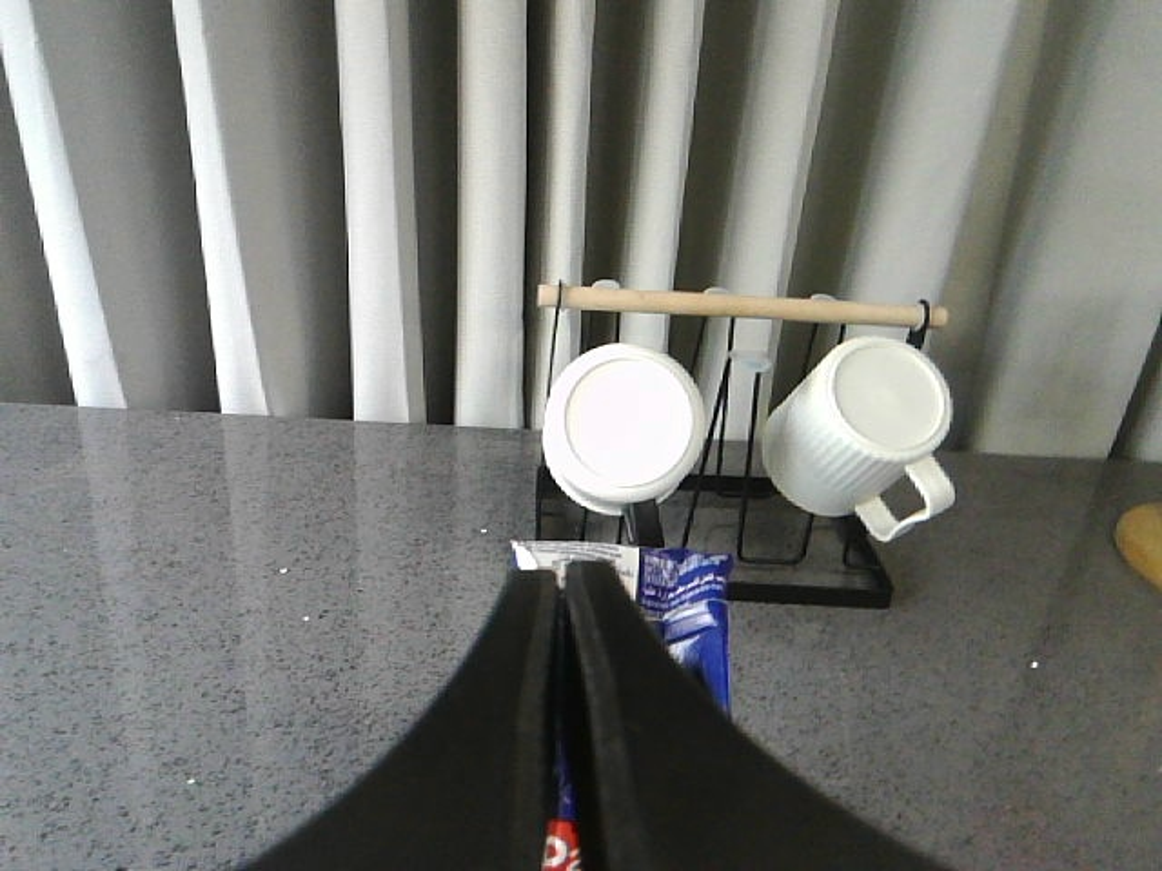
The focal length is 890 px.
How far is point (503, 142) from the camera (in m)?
0.623
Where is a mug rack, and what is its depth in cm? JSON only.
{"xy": [857, 581], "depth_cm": 57.4}
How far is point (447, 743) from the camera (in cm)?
7.3
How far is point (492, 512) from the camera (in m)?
0.626
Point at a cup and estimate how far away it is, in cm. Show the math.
Location: (865, 421)
Edges: (806, 377), (939, 510)
Apparent span = √((939 − 806)² + (510 − 377)²) = 188 px
Physical span ≈ 10.0 cm
Distance from the camera = focal length × physical span / apparent span = 890 × 10.0 / 188 = 47.3 cm
